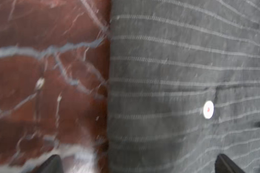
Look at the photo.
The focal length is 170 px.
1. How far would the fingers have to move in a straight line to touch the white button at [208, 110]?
2.6 inches
